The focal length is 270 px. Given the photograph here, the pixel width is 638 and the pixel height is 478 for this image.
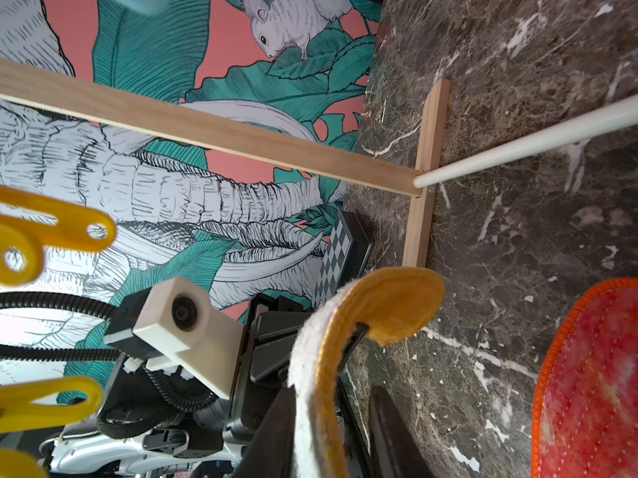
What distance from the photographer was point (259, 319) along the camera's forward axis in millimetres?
201

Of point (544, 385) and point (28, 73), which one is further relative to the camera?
point (28, 73)

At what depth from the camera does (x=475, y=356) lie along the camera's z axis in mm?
215

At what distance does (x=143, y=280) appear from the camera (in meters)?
0.621

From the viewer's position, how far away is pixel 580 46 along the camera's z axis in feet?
0.569

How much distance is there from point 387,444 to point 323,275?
1.621 ft

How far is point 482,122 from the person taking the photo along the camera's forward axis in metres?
0.246

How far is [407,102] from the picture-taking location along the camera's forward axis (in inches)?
15.59

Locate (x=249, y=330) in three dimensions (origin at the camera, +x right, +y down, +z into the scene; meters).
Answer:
(-0.053, 0.066, 0.206)

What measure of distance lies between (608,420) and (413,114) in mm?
347

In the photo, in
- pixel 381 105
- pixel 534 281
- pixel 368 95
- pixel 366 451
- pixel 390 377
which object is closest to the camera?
pixel 534 281

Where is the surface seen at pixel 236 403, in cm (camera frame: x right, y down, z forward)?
(-5.2, 9.7, 16.9)

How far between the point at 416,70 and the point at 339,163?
0.218 meters

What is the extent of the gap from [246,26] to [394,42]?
30.7 cm

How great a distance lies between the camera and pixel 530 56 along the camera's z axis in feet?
0.683

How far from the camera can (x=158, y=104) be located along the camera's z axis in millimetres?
239

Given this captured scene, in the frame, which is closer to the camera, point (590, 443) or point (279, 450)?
point (279, 450)
